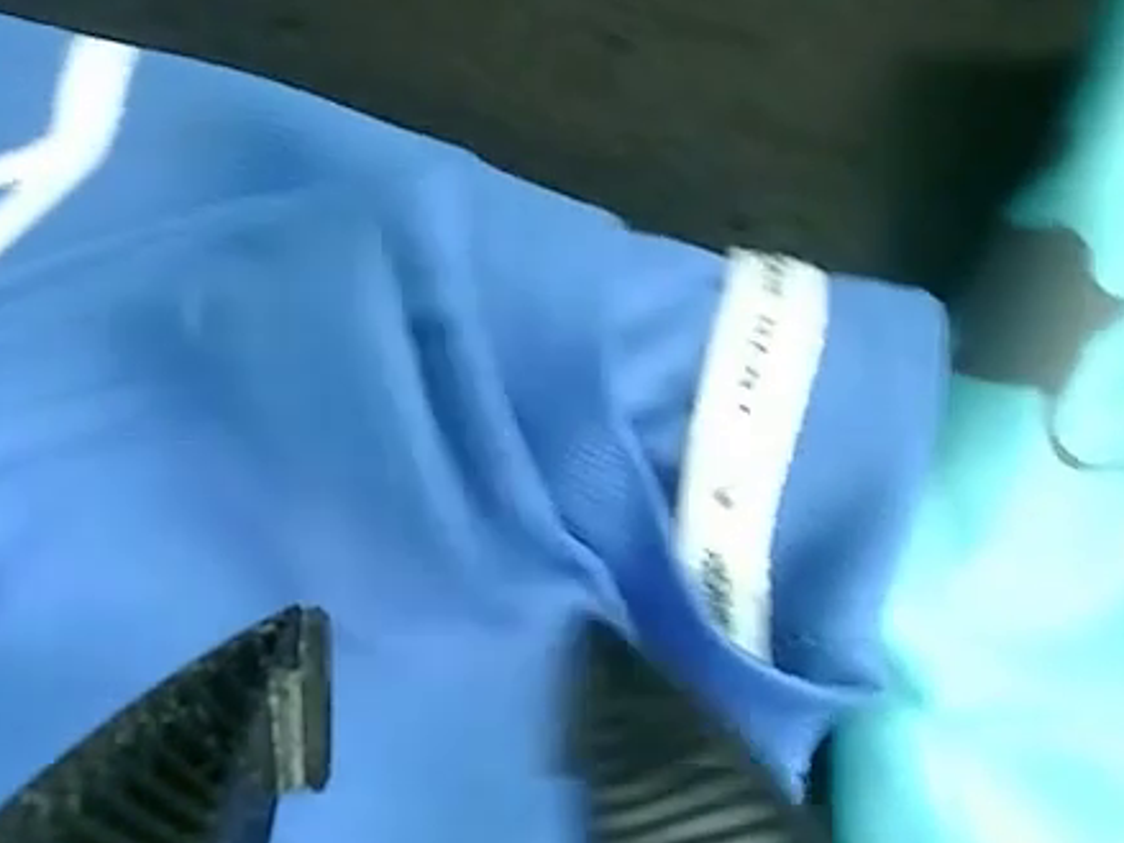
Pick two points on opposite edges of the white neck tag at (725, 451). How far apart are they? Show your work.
Actual size ≈ 1.4 cm
Endpoints: (684, 445), (790, 463)
Size in pixels = sqrt((790 - 684)^2 + (463 - 445)^2) = 108 px
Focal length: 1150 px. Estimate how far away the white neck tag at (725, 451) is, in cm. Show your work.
Distance from the camera = focal length * actual size / size in pixels = 1150 * 1.4 / 108 = 14.9 cm
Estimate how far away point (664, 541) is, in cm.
14.2
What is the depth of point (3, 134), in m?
0.15
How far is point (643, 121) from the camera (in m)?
0.17
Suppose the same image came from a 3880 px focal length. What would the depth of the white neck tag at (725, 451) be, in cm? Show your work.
Distance from the camera = focal length * actual size / size in pixels = 3880 * 1.4 / 108 = 50.3 cm
